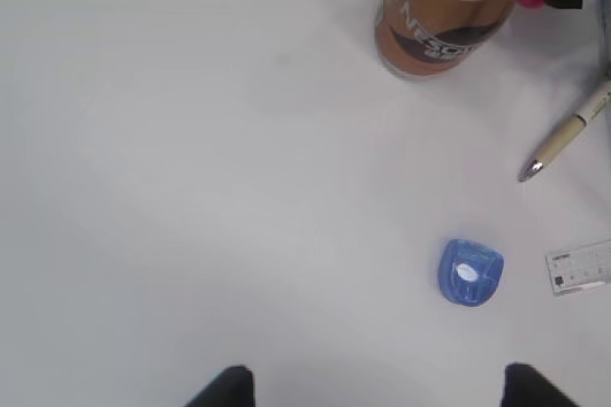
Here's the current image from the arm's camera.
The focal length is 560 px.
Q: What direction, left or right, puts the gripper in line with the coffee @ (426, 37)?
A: right
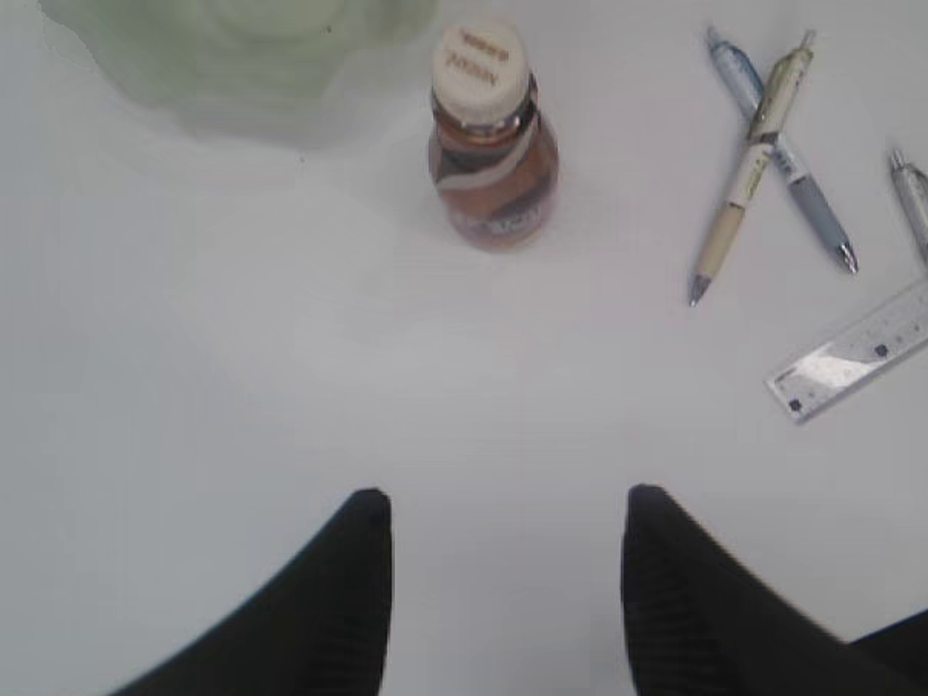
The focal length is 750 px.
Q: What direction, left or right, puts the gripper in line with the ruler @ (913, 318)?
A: right
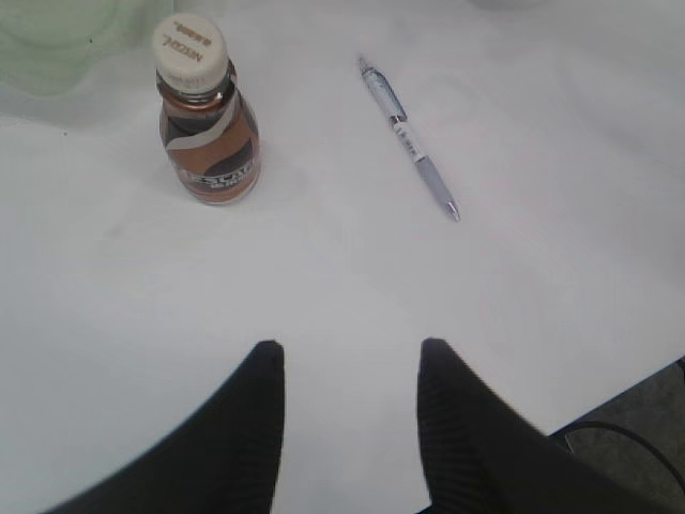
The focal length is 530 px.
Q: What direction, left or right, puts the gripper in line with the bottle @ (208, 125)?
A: left
